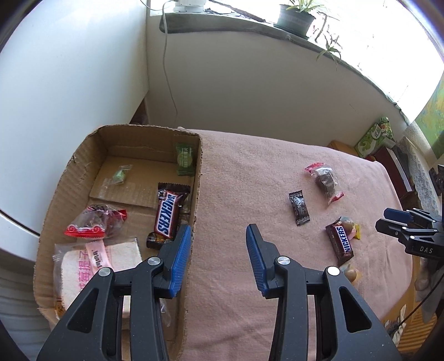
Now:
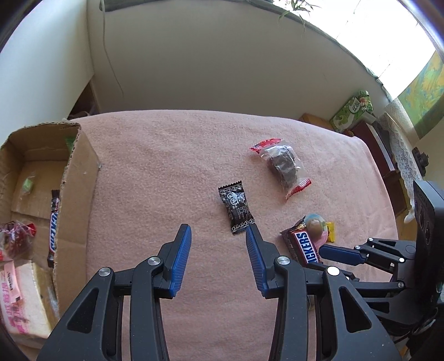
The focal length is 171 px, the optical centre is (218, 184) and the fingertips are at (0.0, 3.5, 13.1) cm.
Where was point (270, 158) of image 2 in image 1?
[318, 176]
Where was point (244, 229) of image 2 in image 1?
[303, 222]
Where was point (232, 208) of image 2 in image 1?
[297, 207]
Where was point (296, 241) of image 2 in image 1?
[336, 232]
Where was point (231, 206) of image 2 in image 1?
[297, 206]
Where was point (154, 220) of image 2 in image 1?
[247, 213]
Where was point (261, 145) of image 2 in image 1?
[311, 167]
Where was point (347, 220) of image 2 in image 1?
[368, 225]
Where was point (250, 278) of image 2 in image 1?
[308, 257]
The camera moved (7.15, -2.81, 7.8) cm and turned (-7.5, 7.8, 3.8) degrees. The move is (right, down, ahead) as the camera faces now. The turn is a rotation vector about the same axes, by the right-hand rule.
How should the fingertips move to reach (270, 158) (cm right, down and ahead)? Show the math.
In image 1: (318, 176)
Lens distortion: too large to triangulate
Depth by eye ≈ 19.5 cm
Right of the camera ≈ 6.1 cm
Down from the camera ≈ -3.1 cm
Offset = (right, down, depth) − fingertips = (6.1, -3.1, 19.5) − (0.0, 3.5, 13.1) = (6.1, -6.6, 6.4) cm
Between the fingers? no
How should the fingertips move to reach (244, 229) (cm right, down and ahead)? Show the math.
In image 1: (303, 222)
Lens distortion: too large to triangulate
Depth by eye ≈ 17.3 cm
Right of the camera ≈ 2.6 cm
Down from the camera ≈ 4.7 cm
Offset = (right, down, depth) − fingertips = (2.6, 4.7, 17.3) − (0.0, 3.5, 13.1) = (2.6, 1.2, 4.2) cm
Between the fingers? no
